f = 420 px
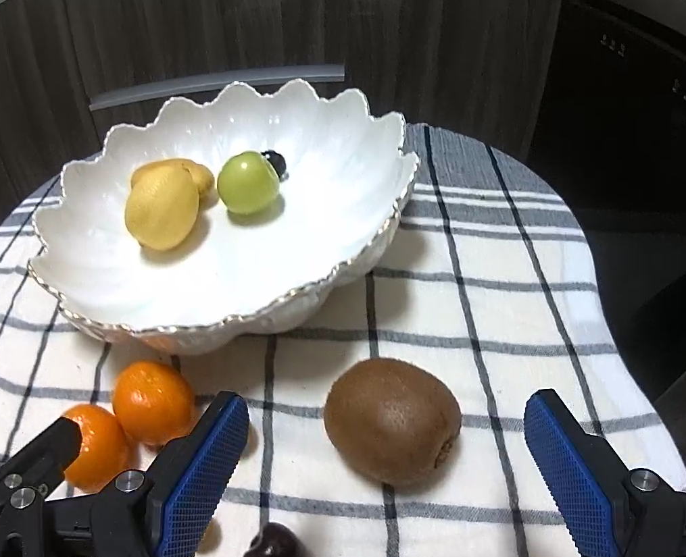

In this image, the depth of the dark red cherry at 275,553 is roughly 15 centimeters.
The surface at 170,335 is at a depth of 18 centimeters.
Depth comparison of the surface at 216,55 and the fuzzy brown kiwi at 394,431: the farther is the surface at 216,55.
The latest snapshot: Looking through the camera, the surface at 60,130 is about 80 centimeters away.
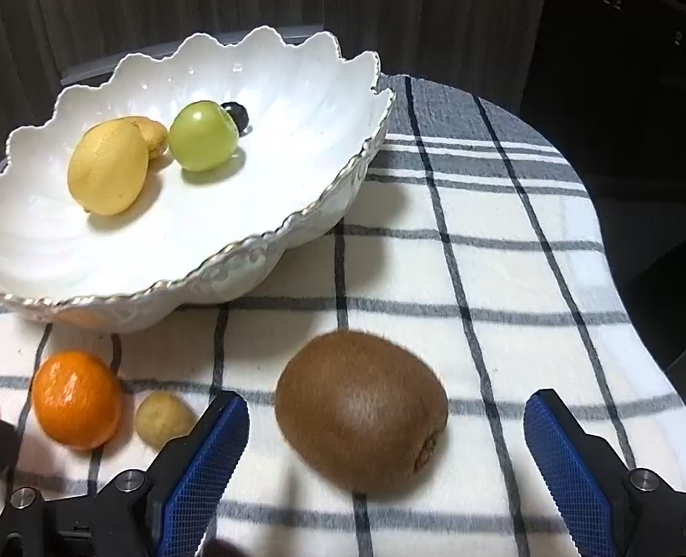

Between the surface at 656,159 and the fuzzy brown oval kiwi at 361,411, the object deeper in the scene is the surface at 656,159.
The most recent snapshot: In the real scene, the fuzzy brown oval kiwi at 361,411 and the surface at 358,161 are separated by 10 centimeters, point to point.
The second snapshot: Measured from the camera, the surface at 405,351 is 14 centimeters away.
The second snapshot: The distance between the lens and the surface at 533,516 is 13 centimeters.
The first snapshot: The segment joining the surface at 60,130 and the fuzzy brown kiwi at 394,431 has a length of 105 centimeters.
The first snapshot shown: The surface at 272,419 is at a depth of 21 centimeters.
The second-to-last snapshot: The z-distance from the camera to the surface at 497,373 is 22 centimeters.
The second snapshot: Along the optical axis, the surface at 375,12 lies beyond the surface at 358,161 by 48 centimeters.
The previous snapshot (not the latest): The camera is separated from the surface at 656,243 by 42 centimeters.
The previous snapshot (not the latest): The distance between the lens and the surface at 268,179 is 30 centimeters.
